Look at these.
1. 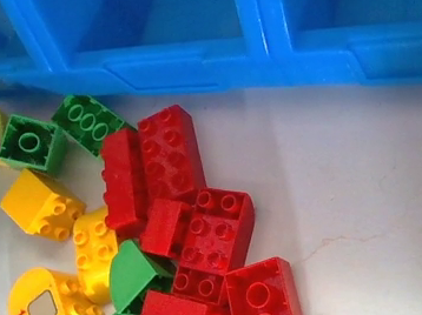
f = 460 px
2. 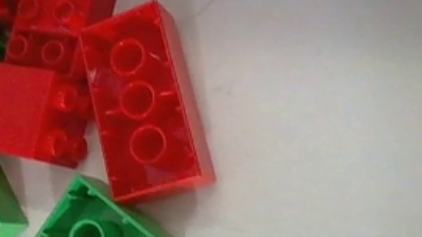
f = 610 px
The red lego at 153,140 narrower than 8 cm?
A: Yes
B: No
A
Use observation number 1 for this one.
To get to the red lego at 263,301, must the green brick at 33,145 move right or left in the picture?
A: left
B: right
B
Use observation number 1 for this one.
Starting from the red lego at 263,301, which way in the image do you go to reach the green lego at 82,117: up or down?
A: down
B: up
B
